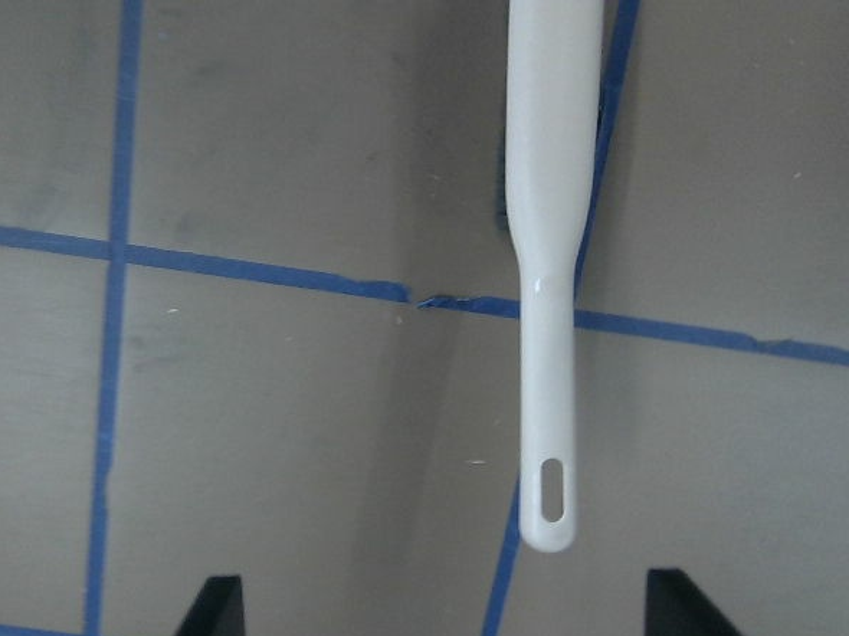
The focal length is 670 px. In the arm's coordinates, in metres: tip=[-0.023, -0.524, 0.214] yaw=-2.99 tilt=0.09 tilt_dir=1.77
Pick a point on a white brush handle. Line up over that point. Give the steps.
White brush handle: pixel (556, 35)
Where the gripper would land: (412, 381)
Error right in the image ≈ 0.060 m
Error up in the image ≈ 0.163 m
Image right, in the arm's axes = (cos(yaw), sin(yaw)) = (cos(-2.99), sin(-2.99)) = (-0.989, -0.151)
Image up, in the arm's axes = (-sin(yaw), cos(yaw)) = (0.151, -0.989)
Move = error right * image right + error up * image up = 0.060 * (-0.989, -0.151) + 0.163 * (0.151, -0.989) = (-0.035, -0.170) m
Goal = tip + move = (-0.023, -0.524) + (-0.035, -0.170) = (-0.058, -0.694) m
Length of the move = sqrt((-0.035)^2 + (-0.170)^2) = 0.174 m
Lined up to begin with (within 0.02 m)? 0.174 >= 0.02, so no
